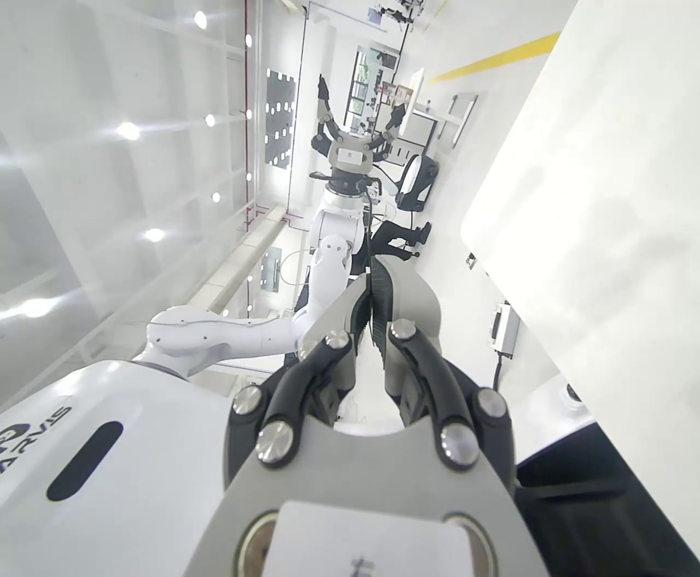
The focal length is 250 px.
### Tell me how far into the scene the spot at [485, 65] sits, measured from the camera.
7.9 ft.

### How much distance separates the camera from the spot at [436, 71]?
13.5 ft.

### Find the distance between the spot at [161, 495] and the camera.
0.9 ft.

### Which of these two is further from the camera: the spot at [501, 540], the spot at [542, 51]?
The spot at [542, 51].

